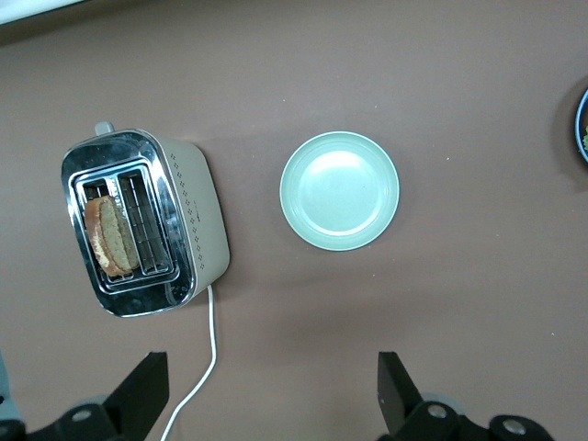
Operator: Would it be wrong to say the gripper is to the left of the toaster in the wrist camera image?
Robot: yes
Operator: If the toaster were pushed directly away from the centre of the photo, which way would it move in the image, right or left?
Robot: left
